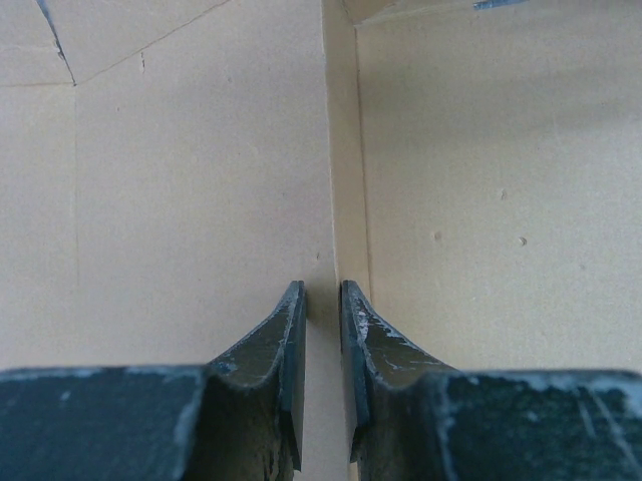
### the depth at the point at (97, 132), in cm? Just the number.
22.1

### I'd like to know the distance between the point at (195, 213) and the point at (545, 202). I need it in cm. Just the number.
16.9

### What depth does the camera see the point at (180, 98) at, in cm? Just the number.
20.8

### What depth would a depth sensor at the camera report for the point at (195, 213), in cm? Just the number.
20.2

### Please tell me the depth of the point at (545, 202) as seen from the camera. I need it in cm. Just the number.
17.6

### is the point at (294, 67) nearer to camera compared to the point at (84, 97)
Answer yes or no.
Yes

